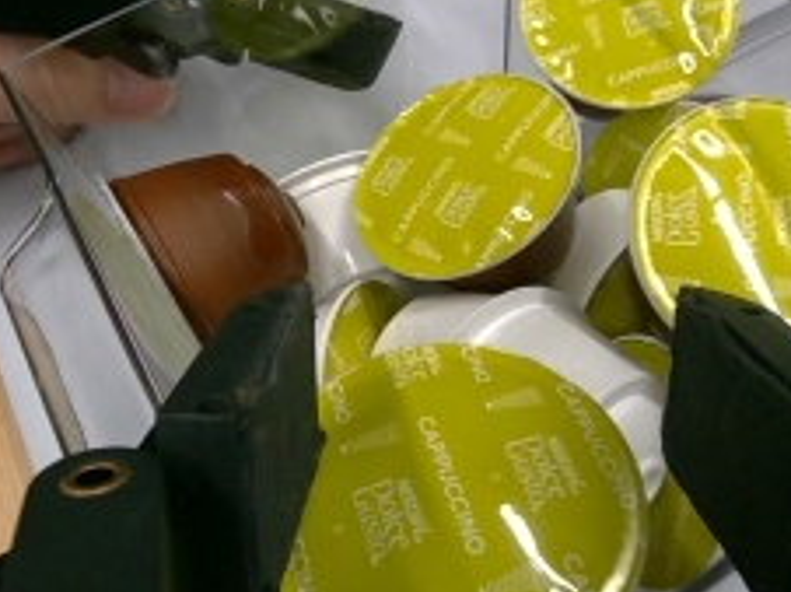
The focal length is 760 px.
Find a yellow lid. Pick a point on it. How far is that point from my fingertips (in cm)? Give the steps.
Where the fingertips would meet: pixel (489, 362), depth ~ 11.2 cm
Yellow lid: pixel (628, 5), depth ~ 18.4 cm
Ahead = object depth - fingertip depth = 18.4 - 11.2 = 7.2 cm
Right of the fingertips ~ 3.9 cm
Down from the fingertips ~ -8.2 cm
Distance = sqrt(ahead**2 + right**2 + down**2) = sqrt(7.2**2 + 3.9**2 + (-8.2)**2) = 11.6 cm
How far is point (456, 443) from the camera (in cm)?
10.7
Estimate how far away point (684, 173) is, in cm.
13.6
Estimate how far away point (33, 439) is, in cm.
21.5
